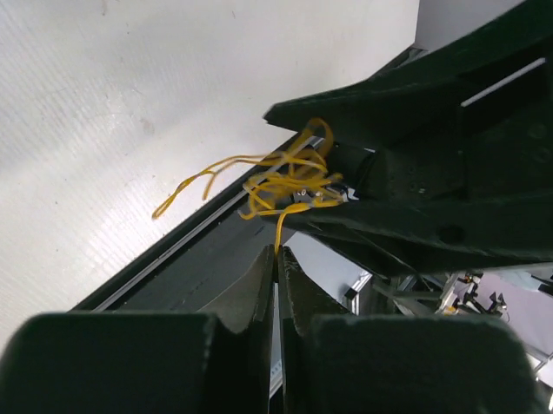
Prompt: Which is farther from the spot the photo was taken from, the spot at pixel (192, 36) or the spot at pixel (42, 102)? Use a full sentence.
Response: Of the spot at pixel (192, 36) and the spot at pixel (42, 102), the one sitting further away is the spot at pixel (192, 36).

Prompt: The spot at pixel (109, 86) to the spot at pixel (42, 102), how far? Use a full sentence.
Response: distance from the spot at pixel (109, 86) to the spot at pixel (42, 102) is roughly 48 mm

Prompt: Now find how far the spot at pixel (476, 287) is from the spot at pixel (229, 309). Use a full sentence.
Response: In the real scene, the spot at pixel (229, 309) and the spot at pixel (476, 287) are separated by 3681 mm, point to point.

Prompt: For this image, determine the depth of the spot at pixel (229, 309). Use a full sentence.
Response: Along the camera's viewing axis, the spot at pixel (229, 309) is 78 mm out.

